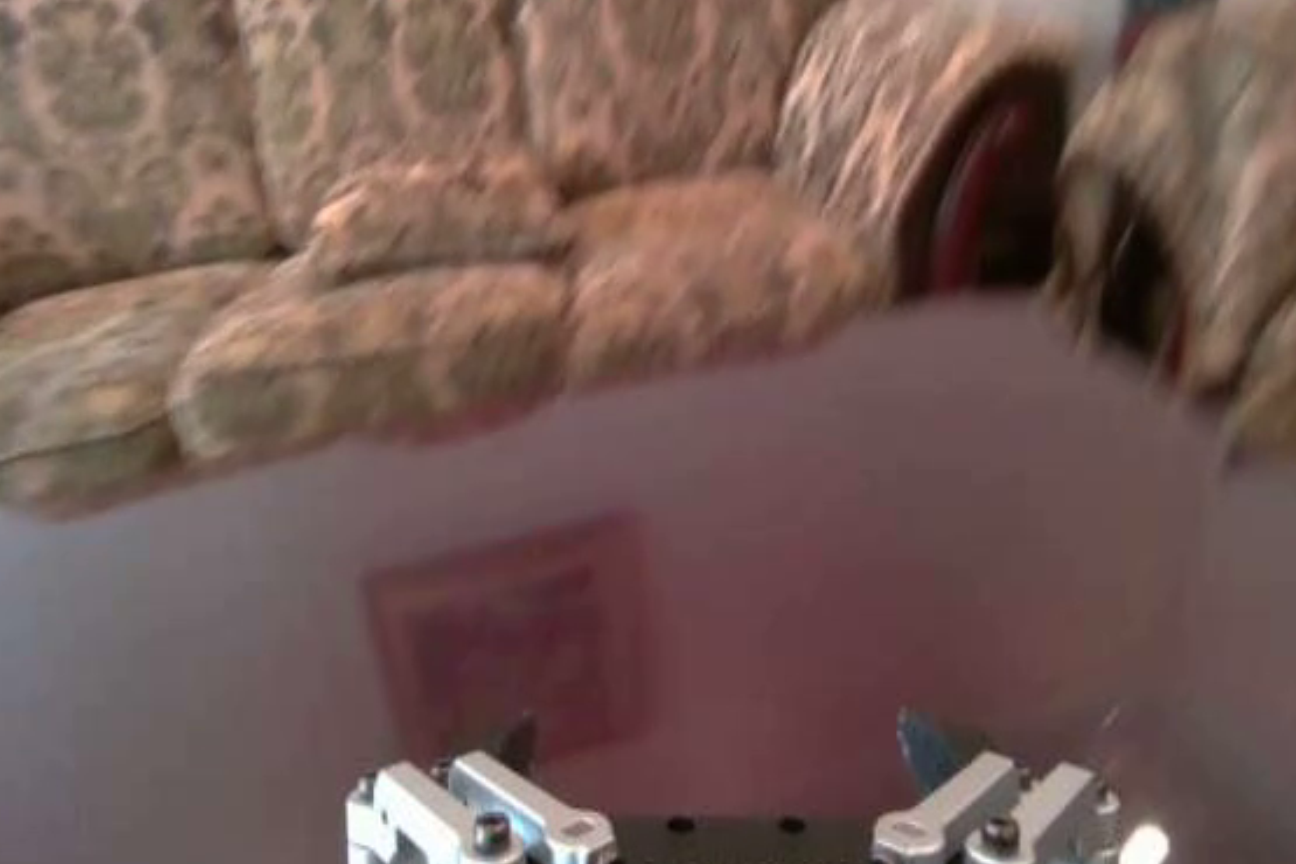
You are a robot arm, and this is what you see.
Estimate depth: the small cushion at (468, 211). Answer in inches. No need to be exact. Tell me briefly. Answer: The small cushion at (468, 211) sits 50 in from the camera.
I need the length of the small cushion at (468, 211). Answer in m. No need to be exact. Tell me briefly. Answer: From one end to the other, the small cushion at (468, 211) is roughly 0.39 m.
